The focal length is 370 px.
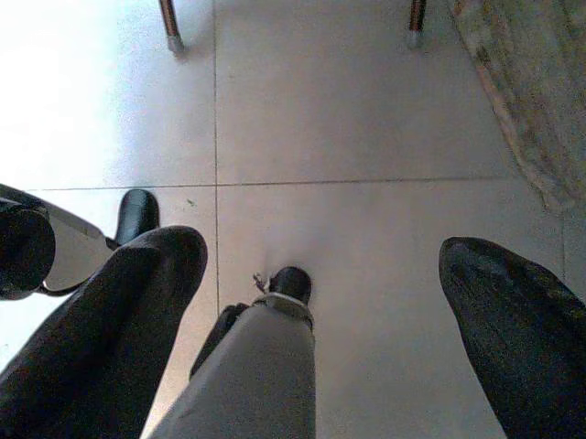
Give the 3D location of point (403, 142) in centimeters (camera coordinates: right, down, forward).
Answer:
(18.6, -12.3, 62.6)

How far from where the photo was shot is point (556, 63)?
1.988 feet

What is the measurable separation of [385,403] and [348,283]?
0.21 m

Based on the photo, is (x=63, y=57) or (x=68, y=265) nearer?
(x=68, y=265)

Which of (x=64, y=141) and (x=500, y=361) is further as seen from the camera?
(x=64, y=141)

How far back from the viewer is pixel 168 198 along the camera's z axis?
643mm

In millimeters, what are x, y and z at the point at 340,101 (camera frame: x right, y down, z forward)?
(80, -193, 628)

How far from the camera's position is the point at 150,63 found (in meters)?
0.65

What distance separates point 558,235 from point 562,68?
0.902ft

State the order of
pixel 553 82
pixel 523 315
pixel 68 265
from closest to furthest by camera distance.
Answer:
pixel 523 315 → pixel 68 265 → pixel 553 82

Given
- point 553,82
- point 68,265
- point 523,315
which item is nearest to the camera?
point 523,315

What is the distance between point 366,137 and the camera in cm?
62.6

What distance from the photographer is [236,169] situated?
0.64 metres

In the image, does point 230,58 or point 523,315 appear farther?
point 230,58

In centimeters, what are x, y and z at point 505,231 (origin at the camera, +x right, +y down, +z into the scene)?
(35.8, 2.8, 62.1)

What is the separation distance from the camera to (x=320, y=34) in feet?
2.07

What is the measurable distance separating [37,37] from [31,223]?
1.750 feet

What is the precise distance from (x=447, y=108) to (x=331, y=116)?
196mm

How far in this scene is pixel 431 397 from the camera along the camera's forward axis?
2.023 feet

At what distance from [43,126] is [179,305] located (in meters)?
0.73

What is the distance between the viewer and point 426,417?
61.8 centimetres

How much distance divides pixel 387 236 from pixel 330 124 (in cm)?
21.2

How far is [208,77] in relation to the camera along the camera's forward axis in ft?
2.10
